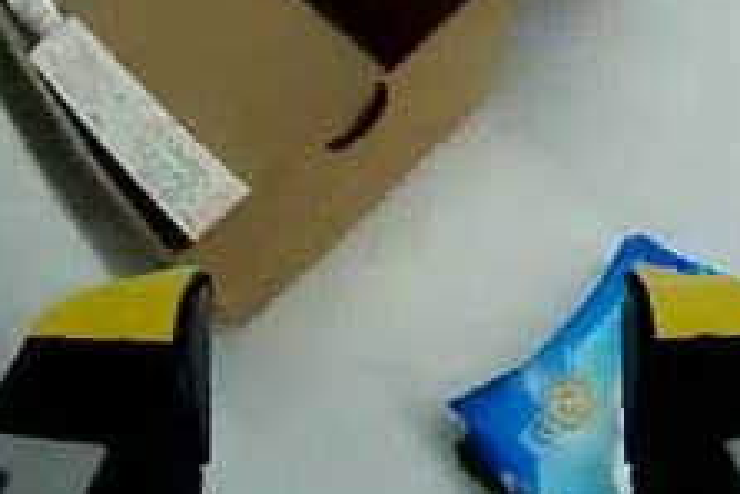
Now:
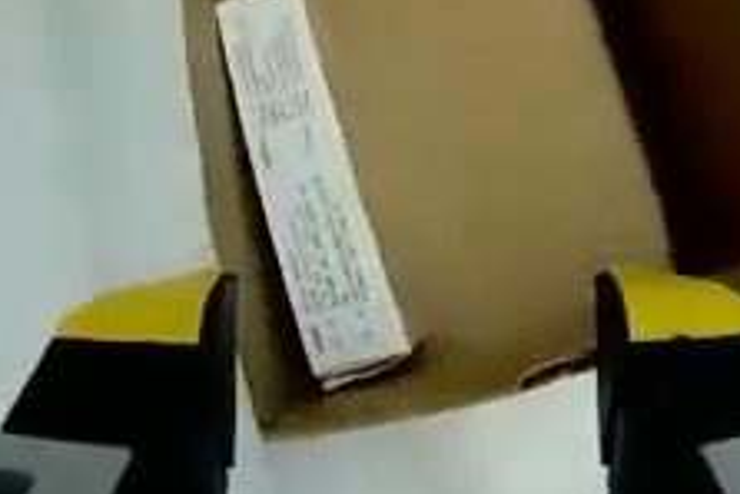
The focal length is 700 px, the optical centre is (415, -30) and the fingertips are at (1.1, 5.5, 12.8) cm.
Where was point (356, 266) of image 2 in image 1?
[188, 156]
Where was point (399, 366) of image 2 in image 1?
[251, 201]
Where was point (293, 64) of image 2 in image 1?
[92, 61]
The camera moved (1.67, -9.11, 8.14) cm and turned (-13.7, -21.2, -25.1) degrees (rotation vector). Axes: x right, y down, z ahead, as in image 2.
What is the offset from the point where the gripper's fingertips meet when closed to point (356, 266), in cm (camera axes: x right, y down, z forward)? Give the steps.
Same point in image 1: (188, 156)
Lens distortion: large, but it mostly cancels out here
With the camera's turn undone = (188, 156) rotated by (13.7, 21.2, 25.1) degrees = (432, -68)
Disparity in y = -68 − 266 = -334 px
Pixels from centre = -68 − (-30) = -38 px
Depth = (focal length × move down − pixels from centre × move ahead) ÷ disparity = (700 × (-9.11) − (-38) × 8.14) ÷ (-334) = (-6377 − (-309.32)) ÷ (-334) = -6067.68 ÷ (-334) = 18.2 cm
Right of the camera ≈ -1.6 cm
Down from the camera ≈ 8.3 cm
From the fingertips = (right, down, depth) − fingertips = (-1.6, 8.3, 18.2) − (1.1, 5.5, 12.8) = (-2.7, 2.8, 5.4) cm
Between the fingers? no
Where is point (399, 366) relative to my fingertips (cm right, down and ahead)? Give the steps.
Same point in image 1: (251, 201)
Lens distortion: too large to triangulate
Depth by eye ≈ 17.1 cm
Right of the camera ≈ -0.4 cm
Down from the camera ≈ 11.0 cm
From the fingertips = (right, down, depth) − fingertips = (-0.4, 11.0, 17.1) − (1.1, 5.5, 12.8) = (-1.5, 5.5, 4.3) cm
Between the fingers? no
